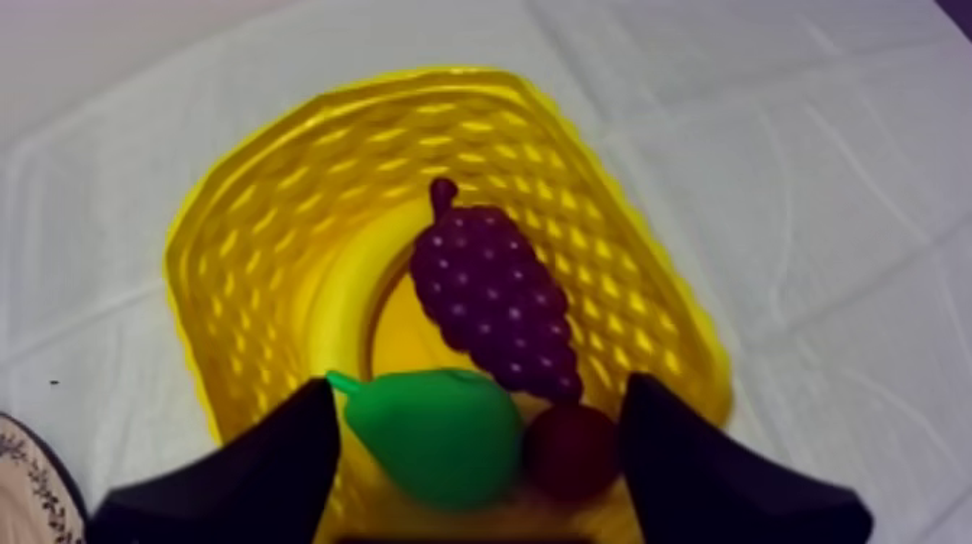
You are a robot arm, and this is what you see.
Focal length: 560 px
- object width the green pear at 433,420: 2.7 in
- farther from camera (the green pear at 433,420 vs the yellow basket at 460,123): the yellow basket
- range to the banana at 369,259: 10.8 in
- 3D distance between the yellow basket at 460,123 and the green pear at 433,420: 5.6 in
